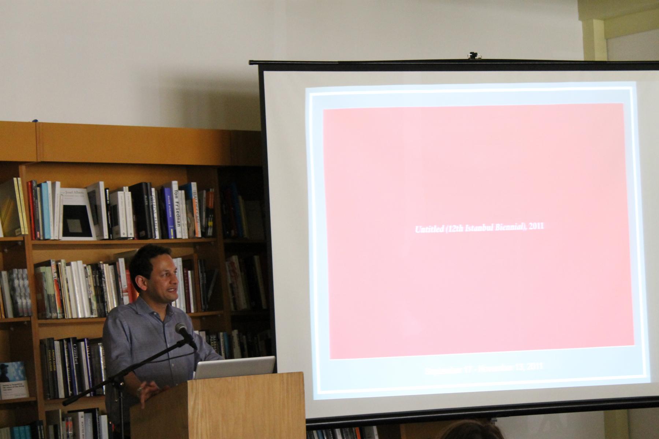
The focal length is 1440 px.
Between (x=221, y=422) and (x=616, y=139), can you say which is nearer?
(x=221, y=422)

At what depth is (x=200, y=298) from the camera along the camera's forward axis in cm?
787

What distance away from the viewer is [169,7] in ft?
26.7

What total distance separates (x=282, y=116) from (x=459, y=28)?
119 inches

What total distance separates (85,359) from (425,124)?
2.04 metres

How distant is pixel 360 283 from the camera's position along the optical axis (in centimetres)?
676

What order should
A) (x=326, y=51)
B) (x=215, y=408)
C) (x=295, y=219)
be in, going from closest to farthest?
1. (x=215, y=408)
2. (x=295, y=219)
3. (x=326, y=51)

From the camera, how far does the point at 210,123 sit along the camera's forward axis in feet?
27.4

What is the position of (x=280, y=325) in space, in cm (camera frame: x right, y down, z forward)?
(-23, 49, 669)

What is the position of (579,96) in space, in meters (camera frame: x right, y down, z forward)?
(1.23, -0.61, 7.09)

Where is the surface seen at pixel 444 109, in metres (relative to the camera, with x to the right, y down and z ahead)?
(0.56, -0.53, 6.98)

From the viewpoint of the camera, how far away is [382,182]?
6.86 metres

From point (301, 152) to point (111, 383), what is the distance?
5.54ft

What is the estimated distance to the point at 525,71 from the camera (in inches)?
279

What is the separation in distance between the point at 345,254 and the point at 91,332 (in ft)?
5.40

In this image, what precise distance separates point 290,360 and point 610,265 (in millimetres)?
1628

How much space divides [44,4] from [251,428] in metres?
3.52

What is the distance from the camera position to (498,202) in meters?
6.96

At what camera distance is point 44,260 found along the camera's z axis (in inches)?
292

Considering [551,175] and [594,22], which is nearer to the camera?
[551,175]

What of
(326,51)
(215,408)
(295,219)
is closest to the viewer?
(215,408)

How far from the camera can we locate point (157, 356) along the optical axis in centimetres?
505

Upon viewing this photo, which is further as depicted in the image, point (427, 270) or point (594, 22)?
point (594, 22)
